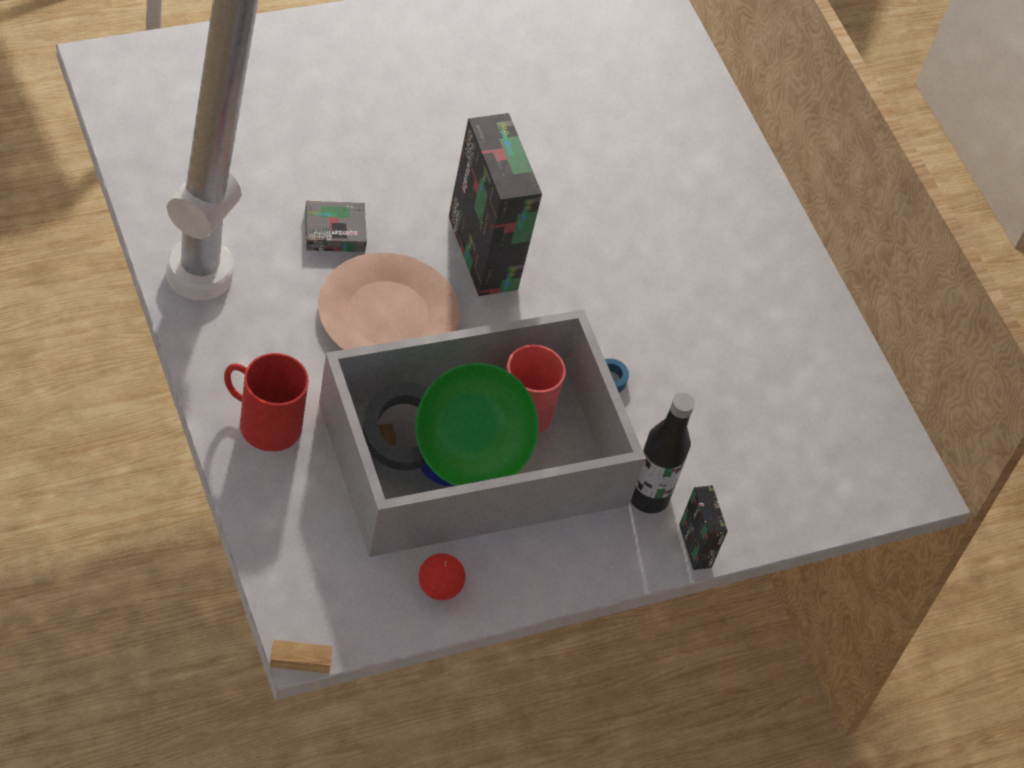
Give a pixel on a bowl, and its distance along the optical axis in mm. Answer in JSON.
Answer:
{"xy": [476, 424], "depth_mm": 3065}

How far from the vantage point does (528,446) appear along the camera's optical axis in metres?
3.055

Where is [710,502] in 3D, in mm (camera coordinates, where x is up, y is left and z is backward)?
(-161, -270, -3041)

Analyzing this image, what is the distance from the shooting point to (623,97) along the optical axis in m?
3.597

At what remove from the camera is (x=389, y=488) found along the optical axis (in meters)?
3.089

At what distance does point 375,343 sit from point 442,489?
0.350 m

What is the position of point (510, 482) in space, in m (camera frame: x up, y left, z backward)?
(-0.131, 0.002, -2.984)

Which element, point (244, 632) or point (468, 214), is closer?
point (468, 214)

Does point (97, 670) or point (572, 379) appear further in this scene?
point (97, 670)

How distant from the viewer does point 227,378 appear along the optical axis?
121.47 inches

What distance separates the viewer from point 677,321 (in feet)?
10.971

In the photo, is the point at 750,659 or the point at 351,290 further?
the point at 750,659

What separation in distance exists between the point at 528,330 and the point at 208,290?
0.467 metres

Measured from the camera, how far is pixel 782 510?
3.172m

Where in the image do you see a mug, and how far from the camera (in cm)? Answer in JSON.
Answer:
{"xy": [271, 400], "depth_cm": 314.4}

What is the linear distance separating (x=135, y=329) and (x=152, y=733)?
80.5 cm

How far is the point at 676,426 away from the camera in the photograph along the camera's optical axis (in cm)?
298.8

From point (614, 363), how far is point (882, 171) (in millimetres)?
481

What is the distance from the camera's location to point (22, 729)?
354.0cm
